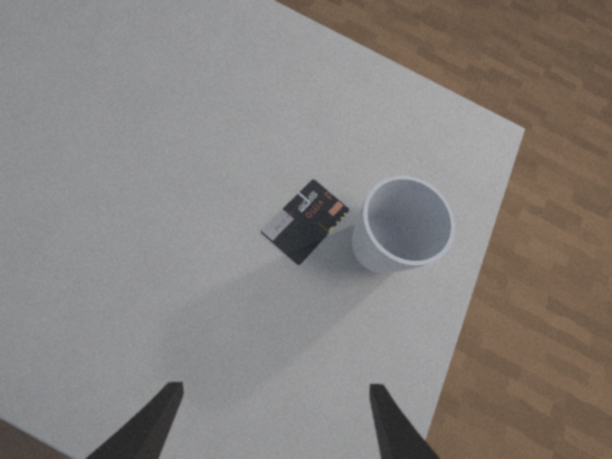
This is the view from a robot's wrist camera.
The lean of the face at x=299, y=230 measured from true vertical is 90°.
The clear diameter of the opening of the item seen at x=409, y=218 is 7.6 centimetres.
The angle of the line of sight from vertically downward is 21°.
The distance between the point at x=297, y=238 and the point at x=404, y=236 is 11.4 centimetres.
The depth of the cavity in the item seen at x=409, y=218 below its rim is 7.2 centimetres.
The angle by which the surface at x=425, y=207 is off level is 83°.
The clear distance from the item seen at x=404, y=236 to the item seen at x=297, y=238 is 1.7 centimetres.
